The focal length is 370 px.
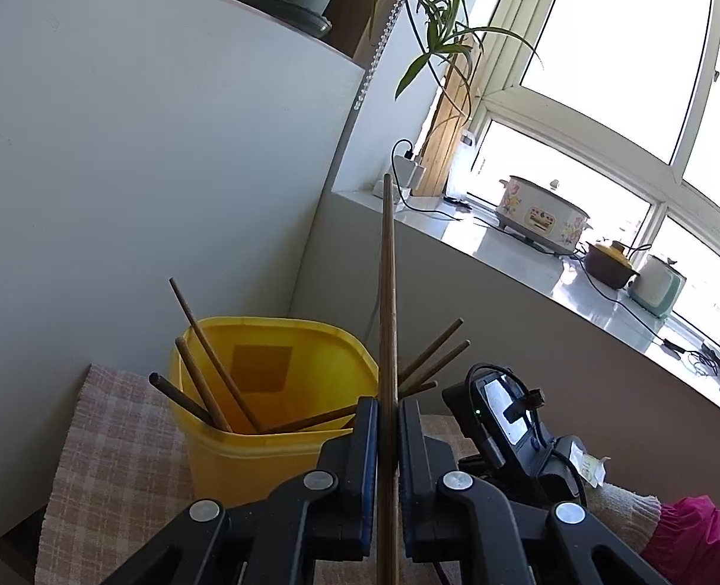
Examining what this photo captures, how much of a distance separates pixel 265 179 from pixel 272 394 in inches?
10.35

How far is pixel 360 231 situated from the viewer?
1.814 ft

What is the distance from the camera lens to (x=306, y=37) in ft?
1.130

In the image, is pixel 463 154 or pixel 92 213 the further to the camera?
pixel 463 154

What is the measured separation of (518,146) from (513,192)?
1.072 ft

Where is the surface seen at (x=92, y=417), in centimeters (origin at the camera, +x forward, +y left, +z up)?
(26.6, 26.1, -11.3)

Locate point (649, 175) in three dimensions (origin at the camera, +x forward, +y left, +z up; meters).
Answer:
(0.873, -0.933, 0.409)

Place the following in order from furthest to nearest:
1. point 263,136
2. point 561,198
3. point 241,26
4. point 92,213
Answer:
point 561,198
point 263,136
point 241,26
point 92,213

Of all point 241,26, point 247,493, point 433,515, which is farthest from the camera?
point 241,26

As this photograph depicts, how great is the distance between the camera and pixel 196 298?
0.417 meters

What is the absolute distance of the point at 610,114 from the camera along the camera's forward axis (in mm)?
893

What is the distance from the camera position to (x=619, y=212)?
984mm

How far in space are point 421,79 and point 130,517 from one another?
779 mm

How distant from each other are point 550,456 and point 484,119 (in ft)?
3.790

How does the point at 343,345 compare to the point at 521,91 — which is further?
the point at 521,91

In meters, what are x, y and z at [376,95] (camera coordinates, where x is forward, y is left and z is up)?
(0.518, -0.021, 0.312)

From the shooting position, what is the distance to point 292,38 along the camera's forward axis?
1.073 ft

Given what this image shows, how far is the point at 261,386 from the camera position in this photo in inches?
11.70

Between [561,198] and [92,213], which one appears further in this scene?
[561,198]

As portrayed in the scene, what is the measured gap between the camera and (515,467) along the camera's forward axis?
0.209 metres

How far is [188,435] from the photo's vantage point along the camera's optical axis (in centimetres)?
17.0

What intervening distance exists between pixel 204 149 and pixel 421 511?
359mm

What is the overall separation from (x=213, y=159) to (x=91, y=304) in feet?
0.616
